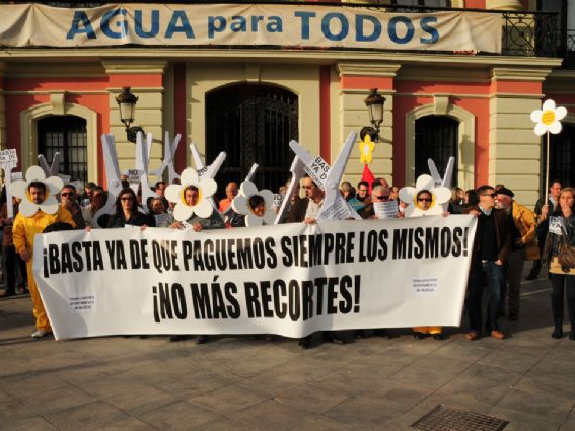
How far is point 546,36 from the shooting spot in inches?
563

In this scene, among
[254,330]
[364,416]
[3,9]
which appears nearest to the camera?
[364,416]

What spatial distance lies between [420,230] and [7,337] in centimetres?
478

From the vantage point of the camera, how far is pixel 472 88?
14122mm

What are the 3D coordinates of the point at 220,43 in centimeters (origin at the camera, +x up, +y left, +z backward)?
(385, 149, -1269)

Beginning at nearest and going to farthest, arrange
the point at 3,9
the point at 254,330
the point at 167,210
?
the point at 254,330 < the point at 167,210 < the point at 3,9

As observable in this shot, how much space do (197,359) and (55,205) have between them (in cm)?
240

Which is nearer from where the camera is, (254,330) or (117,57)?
(254,330)

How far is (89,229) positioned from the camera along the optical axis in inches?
240

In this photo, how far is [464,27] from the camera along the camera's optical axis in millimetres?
13550

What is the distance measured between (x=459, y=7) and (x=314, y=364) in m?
12.0

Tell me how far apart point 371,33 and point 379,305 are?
28.9ft

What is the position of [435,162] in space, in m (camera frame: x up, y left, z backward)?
(1.34, -3.75, -14.55)

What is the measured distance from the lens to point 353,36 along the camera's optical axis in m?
13.1

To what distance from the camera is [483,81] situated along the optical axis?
46.2 feet

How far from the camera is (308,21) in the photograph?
12.9 metres

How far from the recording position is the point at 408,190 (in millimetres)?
6357

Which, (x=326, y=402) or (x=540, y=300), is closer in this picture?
(x=326, y=402)

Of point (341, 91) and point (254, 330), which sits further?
point (341, 91)

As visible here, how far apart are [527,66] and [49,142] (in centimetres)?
1161

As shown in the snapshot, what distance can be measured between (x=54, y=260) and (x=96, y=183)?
7620mm

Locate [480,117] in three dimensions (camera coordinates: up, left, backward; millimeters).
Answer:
(2429, -4756, -14214)

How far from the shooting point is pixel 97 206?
7.83 meters
